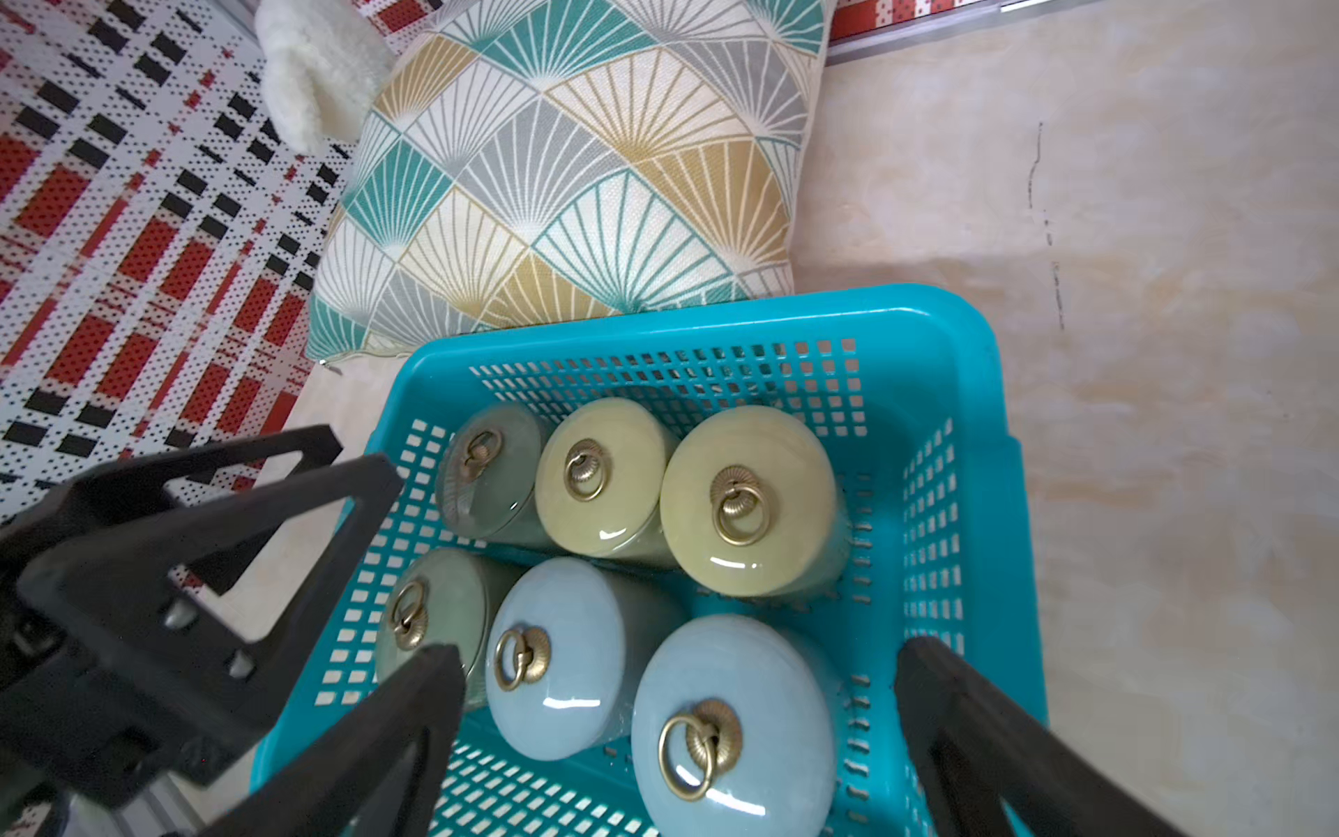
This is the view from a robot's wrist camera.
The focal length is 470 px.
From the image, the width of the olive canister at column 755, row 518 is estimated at 81 mm.
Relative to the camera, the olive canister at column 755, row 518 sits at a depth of 195 mm.
